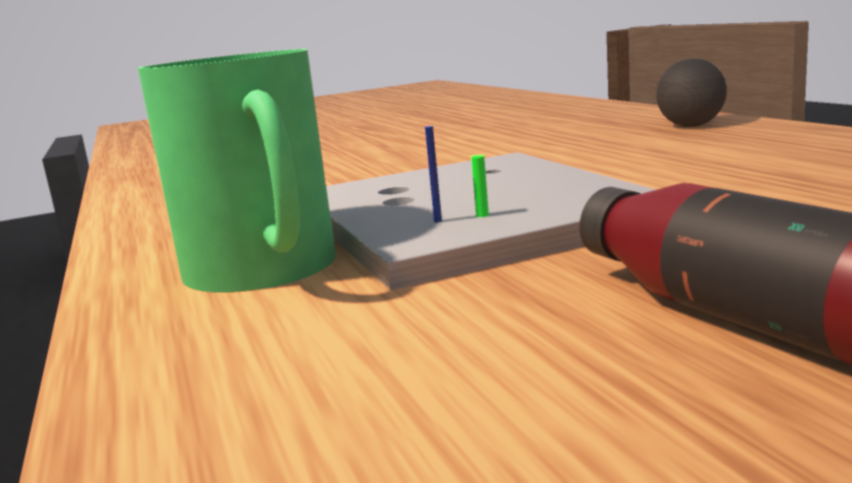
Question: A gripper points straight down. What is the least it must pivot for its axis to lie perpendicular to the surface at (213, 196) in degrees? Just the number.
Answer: 90

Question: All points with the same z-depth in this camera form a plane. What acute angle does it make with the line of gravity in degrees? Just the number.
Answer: 17

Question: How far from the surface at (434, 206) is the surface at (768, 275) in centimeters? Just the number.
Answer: 18.4

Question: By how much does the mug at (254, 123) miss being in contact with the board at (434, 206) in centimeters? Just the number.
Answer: 0.5

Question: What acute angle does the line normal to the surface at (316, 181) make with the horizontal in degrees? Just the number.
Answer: 0

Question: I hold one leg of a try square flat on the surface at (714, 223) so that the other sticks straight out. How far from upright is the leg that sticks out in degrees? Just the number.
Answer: 44

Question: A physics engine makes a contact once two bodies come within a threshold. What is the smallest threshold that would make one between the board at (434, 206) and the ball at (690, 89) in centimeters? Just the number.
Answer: 16.6

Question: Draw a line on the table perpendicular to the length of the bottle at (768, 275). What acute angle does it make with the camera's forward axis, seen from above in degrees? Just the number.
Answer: 61

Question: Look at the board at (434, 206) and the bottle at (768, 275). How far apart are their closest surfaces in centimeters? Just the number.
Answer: 3.4

